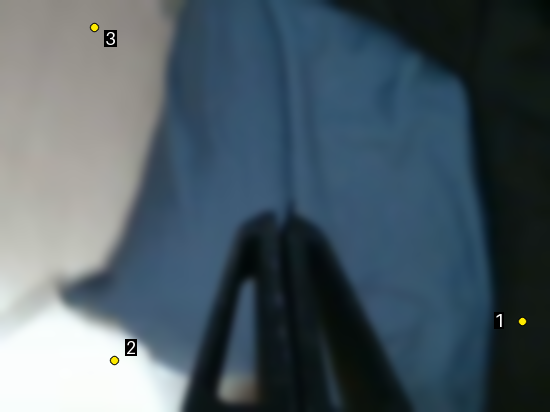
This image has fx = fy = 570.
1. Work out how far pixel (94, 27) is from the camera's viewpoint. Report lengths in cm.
I'd estimate 107.6 cm.
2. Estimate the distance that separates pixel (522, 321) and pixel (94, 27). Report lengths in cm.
Approximately 91.3 cm.
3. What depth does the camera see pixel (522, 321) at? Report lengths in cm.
It's 49.9 cm away.
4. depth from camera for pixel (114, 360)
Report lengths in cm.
About 104.3 cm.
